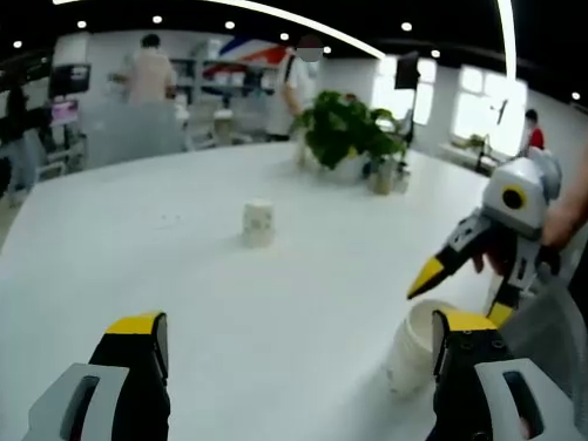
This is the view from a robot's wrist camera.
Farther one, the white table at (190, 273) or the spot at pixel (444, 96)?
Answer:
The spot at pixel (444, 96).
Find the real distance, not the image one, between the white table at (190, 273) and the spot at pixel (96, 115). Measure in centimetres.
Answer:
About 91.2cm.
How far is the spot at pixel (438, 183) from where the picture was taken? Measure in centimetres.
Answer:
About 101.3cm.
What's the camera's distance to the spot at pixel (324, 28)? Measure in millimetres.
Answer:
About 3623mm.
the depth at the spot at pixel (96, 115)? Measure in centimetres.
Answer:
About 73.0cm.
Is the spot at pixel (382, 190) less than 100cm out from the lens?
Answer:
Yes.
